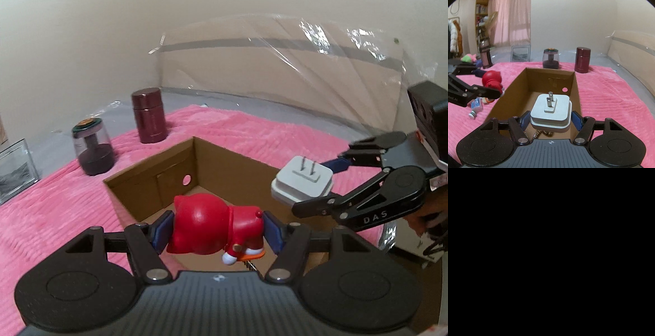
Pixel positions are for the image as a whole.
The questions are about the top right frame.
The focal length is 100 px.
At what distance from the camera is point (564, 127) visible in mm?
113

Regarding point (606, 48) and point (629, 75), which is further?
point (606, 48)

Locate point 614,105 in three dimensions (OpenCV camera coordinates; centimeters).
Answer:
(31.2, 8.2, 40.0)

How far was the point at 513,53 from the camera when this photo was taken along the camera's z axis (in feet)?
2.976

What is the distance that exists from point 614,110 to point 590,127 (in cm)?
40.6

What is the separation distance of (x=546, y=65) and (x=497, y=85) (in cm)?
57.4

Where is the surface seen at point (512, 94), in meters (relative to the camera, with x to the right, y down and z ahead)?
(-0.131, 0.018, 0.312)

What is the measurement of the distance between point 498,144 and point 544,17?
152.4 cm

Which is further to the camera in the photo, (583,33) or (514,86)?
(583,33)

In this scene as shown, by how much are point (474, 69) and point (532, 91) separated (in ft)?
1.081

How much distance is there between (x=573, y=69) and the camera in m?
0.723

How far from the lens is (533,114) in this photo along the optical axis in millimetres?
122

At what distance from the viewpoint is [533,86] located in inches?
18.22

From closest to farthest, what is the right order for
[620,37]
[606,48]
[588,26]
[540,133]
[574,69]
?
1. [540,133]
2. [574,69]
3. [620,37]
4. [588,26]
5. [606,48]

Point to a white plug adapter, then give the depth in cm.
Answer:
[550,111], 12.2 cm

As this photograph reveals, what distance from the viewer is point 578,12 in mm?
1031

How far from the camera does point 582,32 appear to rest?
3.936 feet

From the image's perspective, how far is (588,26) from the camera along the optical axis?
3.706 feet
